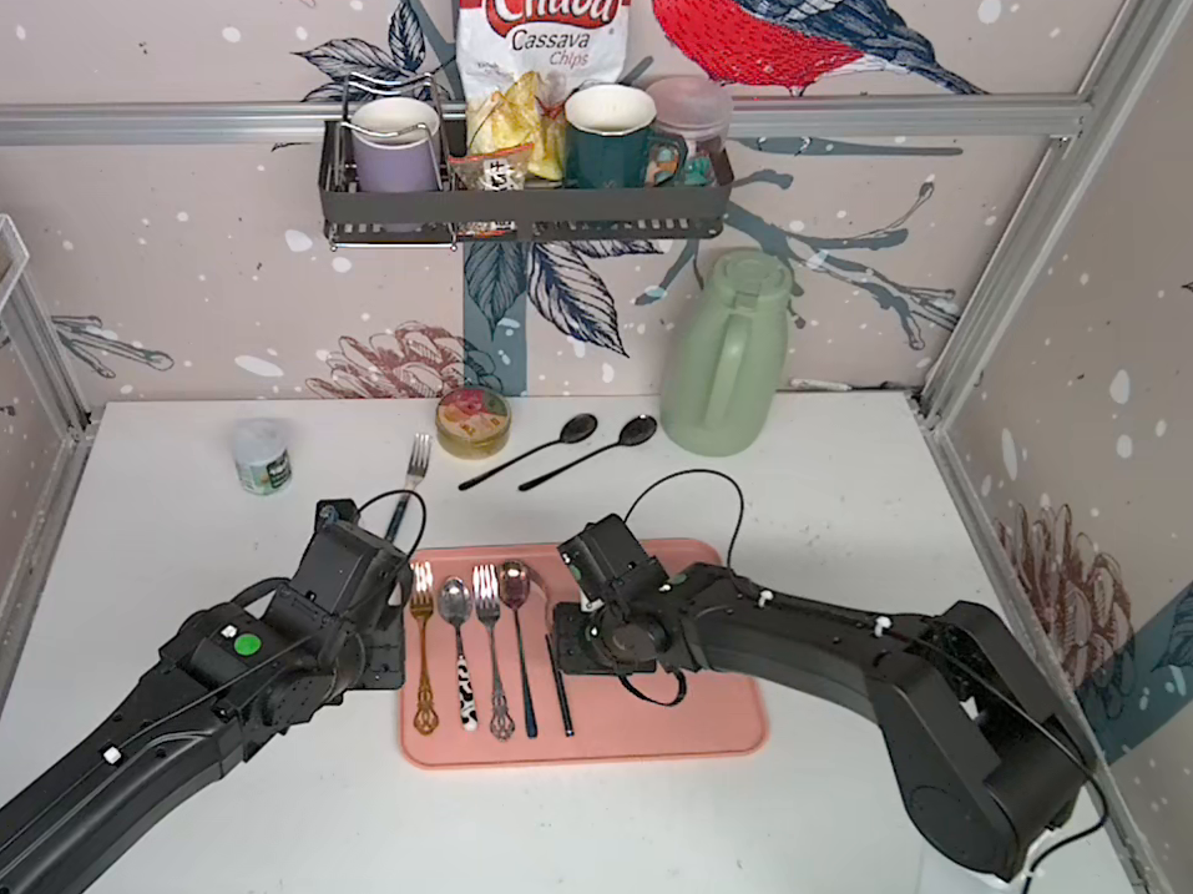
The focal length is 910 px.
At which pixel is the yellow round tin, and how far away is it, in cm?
(473, 423), 117.0 cm
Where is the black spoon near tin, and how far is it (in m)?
(582, 425), 1.203 m
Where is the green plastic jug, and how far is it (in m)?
(722, 377), 1.022 m
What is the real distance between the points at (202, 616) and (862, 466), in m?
0.917
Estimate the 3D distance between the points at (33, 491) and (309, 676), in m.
0.816
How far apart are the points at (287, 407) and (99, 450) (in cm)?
25.4
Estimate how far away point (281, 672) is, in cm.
52.2
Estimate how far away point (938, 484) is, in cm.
115.4
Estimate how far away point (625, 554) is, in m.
0.772
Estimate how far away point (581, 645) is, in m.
0.864
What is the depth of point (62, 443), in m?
1.268
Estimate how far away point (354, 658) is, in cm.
63.8
